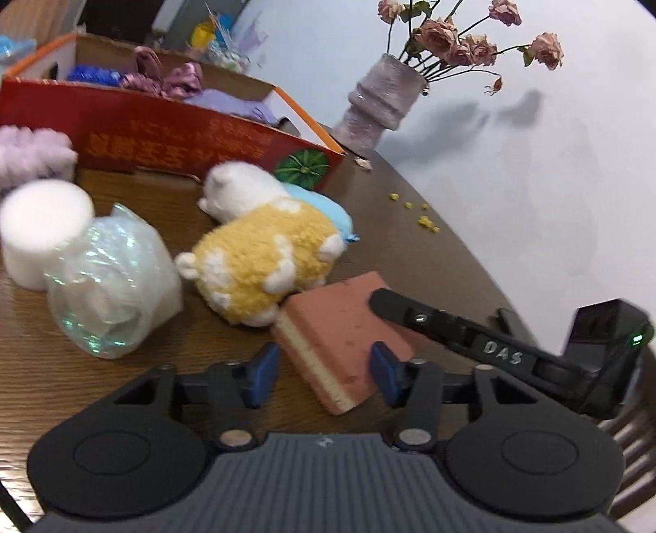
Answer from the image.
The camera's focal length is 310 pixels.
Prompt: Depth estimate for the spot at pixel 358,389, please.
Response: 15.1 cm

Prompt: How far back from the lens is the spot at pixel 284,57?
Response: 134.8 cm

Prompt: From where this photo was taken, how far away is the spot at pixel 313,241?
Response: 18.5 cm

